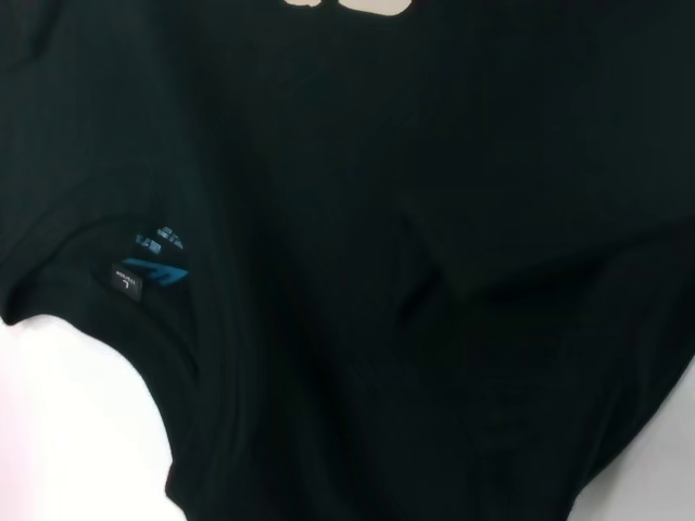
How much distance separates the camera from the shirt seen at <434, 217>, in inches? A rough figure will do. 9in
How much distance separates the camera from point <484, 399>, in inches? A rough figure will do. 8in
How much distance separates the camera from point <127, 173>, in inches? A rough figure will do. 12in
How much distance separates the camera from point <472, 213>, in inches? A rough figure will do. 9in
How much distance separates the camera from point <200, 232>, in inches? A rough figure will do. 11in
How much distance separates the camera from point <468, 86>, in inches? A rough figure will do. 9in
